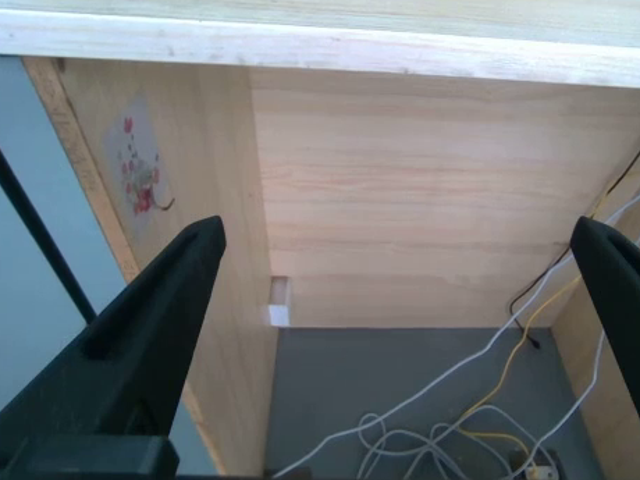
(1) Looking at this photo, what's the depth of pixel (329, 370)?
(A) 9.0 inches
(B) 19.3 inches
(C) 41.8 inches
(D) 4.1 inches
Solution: C
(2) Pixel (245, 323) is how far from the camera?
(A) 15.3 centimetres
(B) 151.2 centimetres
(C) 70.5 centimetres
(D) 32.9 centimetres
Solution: C
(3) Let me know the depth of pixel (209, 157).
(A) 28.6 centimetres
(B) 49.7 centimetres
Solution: B
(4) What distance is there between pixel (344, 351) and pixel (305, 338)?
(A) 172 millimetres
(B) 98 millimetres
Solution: B
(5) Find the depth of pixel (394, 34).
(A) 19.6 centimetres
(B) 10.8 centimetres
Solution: A
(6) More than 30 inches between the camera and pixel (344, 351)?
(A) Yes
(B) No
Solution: A
